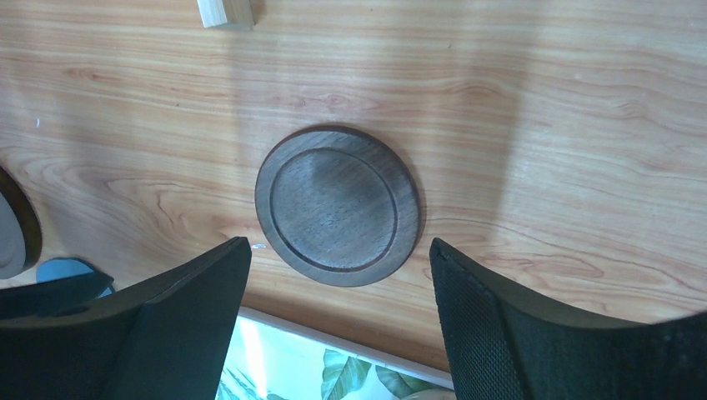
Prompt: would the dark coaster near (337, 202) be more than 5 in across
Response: Nope

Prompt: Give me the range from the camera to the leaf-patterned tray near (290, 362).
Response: 9.4 in

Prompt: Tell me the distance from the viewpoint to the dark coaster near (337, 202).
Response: 7.3 in

